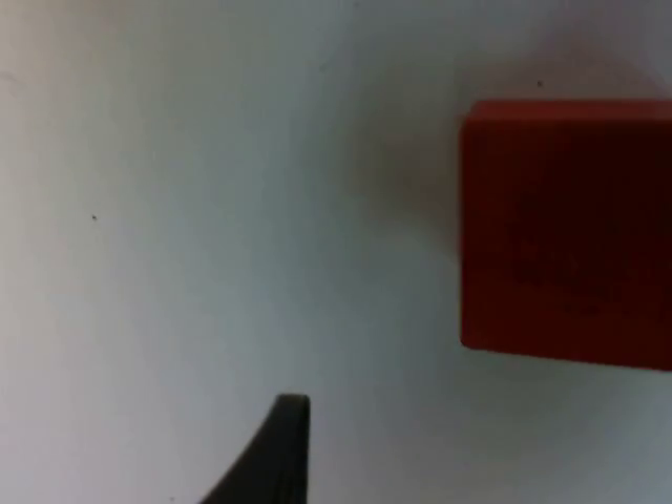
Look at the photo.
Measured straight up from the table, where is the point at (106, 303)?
0.000 meters

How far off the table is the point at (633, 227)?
0.050 meters

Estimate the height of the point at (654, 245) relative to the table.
0.050 meters

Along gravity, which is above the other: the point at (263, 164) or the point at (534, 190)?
The point at (534, 190)

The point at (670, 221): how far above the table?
0.050 meters

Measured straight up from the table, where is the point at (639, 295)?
0.050 meters

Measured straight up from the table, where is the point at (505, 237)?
0.049 meters

